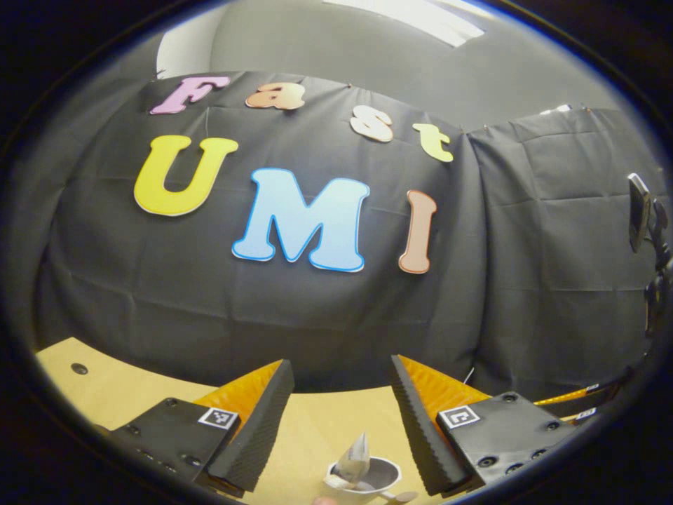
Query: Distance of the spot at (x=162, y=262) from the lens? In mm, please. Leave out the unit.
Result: 534
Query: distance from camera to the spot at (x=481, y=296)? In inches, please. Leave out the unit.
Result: 35.6
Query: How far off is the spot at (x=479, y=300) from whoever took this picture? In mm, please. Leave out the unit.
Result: 896
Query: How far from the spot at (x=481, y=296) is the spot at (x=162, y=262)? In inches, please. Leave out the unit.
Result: 52.2
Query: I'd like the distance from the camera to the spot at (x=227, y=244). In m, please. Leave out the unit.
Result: 0.632
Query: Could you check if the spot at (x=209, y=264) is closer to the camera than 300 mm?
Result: no
